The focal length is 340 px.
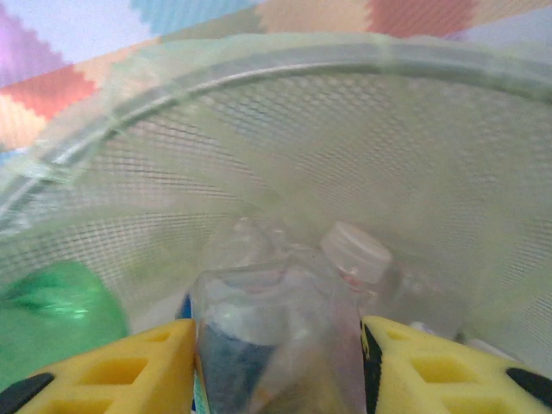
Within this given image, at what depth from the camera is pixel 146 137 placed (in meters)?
0.129

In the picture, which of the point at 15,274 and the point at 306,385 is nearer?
the point at 306,385

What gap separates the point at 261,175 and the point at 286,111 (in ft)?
0.101

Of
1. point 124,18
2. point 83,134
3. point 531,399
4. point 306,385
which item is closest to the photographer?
point 531,399

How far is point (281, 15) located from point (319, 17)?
0.032 m

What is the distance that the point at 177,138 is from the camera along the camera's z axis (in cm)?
13.2

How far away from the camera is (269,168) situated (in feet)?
0.481

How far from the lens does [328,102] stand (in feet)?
0.420

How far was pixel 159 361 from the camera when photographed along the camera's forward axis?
0.068 m

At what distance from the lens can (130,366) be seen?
2.76 inches

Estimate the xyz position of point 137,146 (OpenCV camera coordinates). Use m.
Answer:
(-0.052, -0.024, 0.130)

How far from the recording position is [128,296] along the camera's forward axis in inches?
6.21

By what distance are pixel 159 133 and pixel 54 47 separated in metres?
0.234

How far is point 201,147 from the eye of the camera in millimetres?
137

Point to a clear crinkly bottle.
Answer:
(276, 298)

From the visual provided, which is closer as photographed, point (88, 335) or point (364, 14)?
point (88, 335)

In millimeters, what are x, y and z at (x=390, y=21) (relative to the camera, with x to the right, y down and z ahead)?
(102, -160, 289)

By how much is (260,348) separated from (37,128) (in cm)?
42.6
